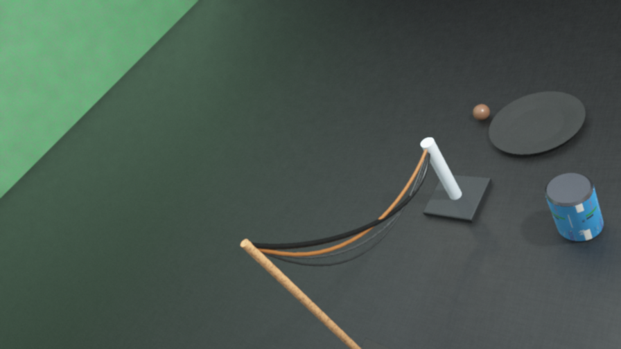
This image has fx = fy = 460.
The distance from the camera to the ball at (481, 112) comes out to 113.3 centimeters.
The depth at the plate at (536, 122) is 105.1 centimeters.
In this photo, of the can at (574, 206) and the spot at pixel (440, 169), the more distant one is the spot at pixel (440, 169).
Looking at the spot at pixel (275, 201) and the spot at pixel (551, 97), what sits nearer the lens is the spot at pixel (551, 97).
